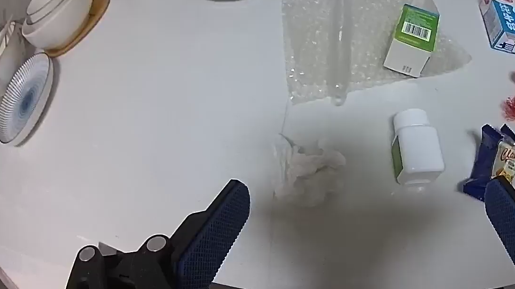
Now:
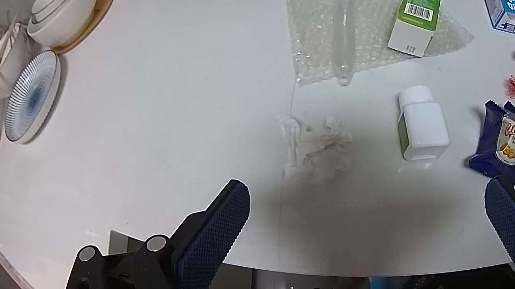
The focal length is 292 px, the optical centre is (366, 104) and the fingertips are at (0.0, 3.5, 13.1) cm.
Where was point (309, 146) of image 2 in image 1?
[300, 168]
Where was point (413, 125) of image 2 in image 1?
[408, 150]
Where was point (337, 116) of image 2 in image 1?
[330, 138]
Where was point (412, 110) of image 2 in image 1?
[406, 133]
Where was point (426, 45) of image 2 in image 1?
[423, 65]
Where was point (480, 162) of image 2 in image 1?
[475, 187]
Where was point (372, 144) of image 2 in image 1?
[365, 168]
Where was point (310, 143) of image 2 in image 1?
[301, 165]
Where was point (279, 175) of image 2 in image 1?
[270, 196]
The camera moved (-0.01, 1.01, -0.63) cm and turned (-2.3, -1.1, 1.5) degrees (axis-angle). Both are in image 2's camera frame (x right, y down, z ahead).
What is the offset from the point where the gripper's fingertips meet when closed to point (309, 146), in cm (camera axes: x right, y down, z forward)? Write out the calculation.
Match in image 1: (300, 168)
Lens distortion: too large to triangulate
Depth ≈ 26.1 cm
Right of the camera ≈ -5.2 cm
Down from the camera ≈ 3.9 cm
Offset = (right, down, depth) - fingertips = (-5.2, 3.9, 26.1) - (0.0, 3.5, 13.1) = (-5.2, 0.4, 13.0) cm
Would closing now pinch that exact spot? no
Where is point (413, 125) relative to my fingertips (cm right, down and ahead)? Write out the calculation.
Match in image 1: (408, 150)
Lens distortion: small
Corrected for the turn = (408, 150) rotated by (2.3, 1.1, -1.5) degrees = (415, 137)
Shift in y = 137 - 125 = 12 px
Pixels from centre = 137 - 104 = 33 px
Depth = (focal length · move down - pixels from centre · move ahead) / shift = (292 · 1.01 - 33 · (-0.63)) / 12 = (294.92 - (-20.79)) / 12 = 315.71 / 12 = 26.3 cm
Right of the camera = (x - centre x) · depth / focal length = (413 - 366) · 26.3 / 292 = 4.2 cm
Down from the camera = (y - centre y) · depth / focal length = (125 - 104) · 26.3 / 292 = 1.9 cm
Offset = (right, down, depth) - fingertips = (4.2, 1.9, 26.3) - (0.0, 3.5, 13.1) = (4.2, -1.6, 13.2) cm
Would closing now pinch that exact spot? no
